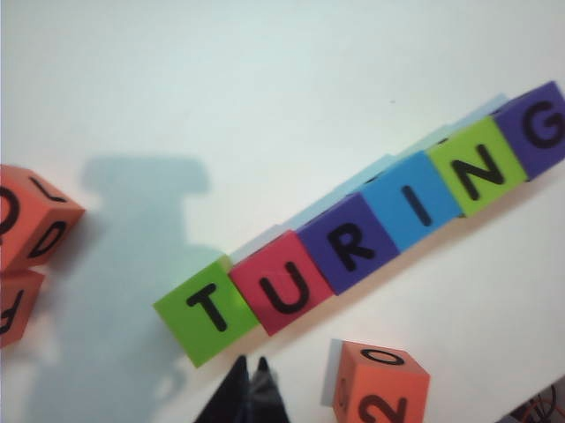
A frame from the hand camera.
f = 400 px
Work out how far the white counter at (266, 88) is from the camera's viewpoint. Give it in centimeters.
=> Close to 30.8 cm.
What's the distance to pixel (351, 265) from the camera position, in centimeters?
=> Approximately 26.1 cm.
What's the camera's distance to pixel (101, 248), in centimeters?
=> I'd say 30.3 cm.
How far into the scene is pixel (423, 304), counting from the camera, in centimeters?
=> It's 31.5 cm away.
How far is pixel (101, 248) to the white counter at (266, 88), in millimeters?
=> 174 mm
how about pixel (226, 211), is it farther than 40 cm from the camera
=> No
